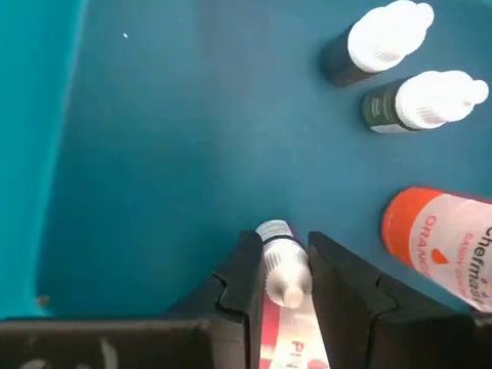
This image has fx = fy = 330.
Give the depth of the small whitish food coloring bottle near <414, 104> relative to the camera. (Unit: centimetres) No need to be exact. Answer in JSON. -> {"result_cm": 10}
